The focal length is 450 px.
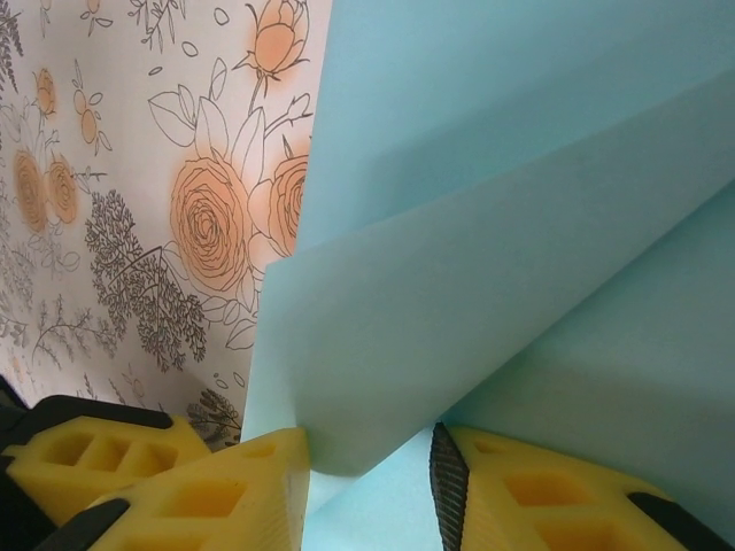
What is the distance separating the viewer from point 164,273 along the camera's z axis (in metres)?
0.150

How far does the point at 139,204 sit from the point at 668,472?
0.160 metres

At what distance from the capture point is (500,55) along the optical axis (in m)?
0.072

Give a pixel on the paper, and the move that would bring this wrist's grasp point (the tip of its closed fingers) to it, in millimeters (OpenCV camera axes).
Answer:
[482, 299], offset (17, -32, -22)

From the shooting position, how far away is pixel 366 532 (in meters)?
0.113

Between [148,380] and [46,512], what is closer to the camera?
[46,512]

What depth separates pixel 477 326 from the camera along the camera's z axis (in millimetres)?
73

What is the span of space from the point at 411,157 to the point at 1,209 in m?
0.268

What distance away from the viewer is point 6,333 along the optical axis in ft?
0.955

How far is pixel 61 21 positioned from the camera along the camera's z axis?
0.162 metres

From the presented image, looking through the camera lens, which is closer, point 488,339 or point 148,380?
point 488,339

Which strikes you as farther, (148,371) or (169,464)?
(148,371)

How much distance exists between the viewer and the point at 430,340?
77mm

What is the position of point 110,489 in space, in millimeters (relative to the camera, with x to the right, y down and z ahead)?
(-66, 54, 112)

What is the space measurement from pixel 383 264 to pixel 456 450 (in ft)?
0.114

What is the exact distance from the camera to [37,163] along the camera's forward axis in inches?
7.98

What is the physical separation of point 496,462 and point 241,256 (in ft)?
0.273

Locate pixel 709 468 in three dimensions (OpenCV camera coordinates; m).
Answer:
(0.050, 0.028, 0.065)
